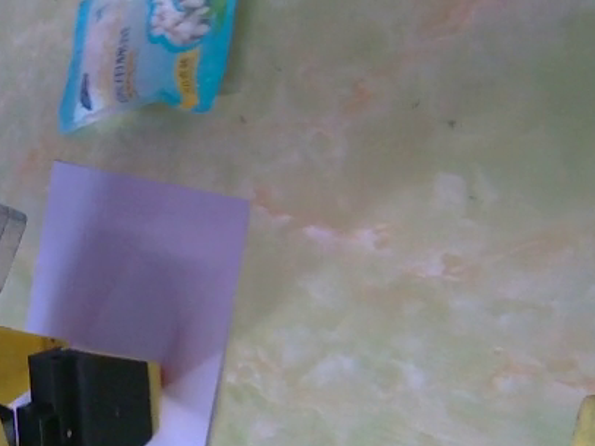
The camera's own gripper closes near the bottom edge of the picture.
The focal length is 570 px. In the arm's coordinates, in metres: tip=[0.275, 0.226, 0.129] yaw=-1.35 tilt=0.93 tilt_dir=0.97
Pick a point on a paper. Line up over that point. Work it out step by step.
Paper: pixel (149, 266)
Spot straight below the gripper: (536, 372)
Gap right in the picture ≈ -0.197 m
Gap up in the picture ≈ 0.048 m
Picture right, in the arm's axes = (cos(yaw), sin(yaw)) = (cos(-1.35), sin(-1.35)) = (0.219, -0.976)
Picture up, in the arm's axes = (-sin(yaw), cos(yaw)) = (0.976, 0.219)
Move = gap right · picture right + gap up · picture up = -0.197 · (0.219, -0.976) + 0.048 · (0.976, 0.219) = (0.004, 0.203) m
Goal = tip + move = (0.275, 0.226) + (0.004, 0.203) = (0.279, 0.429) m
Distance to move = √(0.004² + 0.203²) = 0.203 m
Already lined up (within 0.02 m)? 0.203 ≥ 0.02, so no
